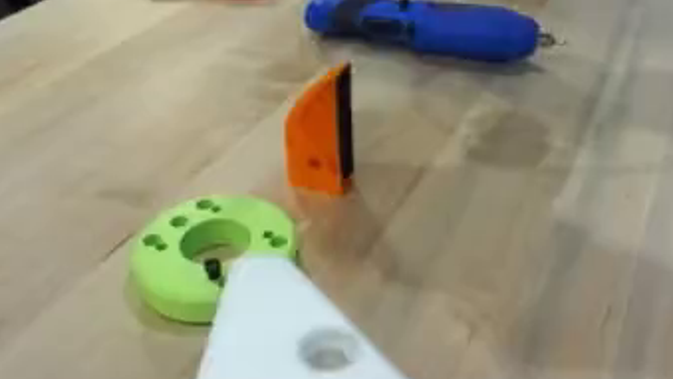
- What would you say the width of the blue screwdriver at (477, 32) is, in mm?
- 42 mm
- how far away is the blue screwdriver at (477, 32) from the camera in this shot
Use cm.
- 59.8 cm
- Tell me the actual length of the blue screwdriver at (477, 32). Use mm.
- 226 mm
